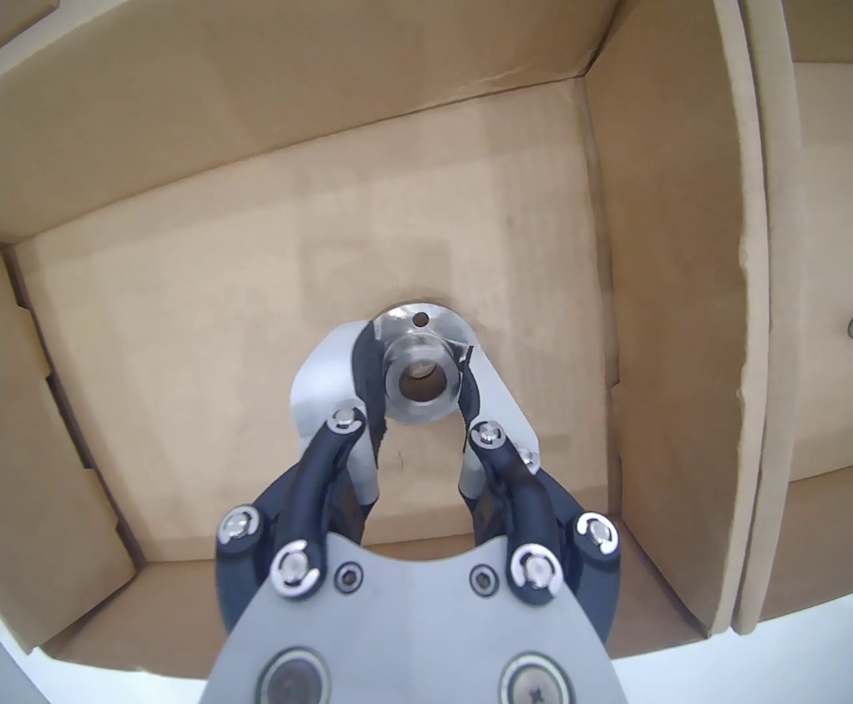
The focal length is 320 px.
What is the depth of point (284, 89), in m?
0.108
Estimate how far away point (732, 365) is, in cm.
8.1
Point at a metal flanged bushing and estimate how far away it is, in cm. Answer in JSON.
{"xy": [424, 341], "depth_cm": 12.6}
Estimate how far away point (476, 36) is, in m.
0.099
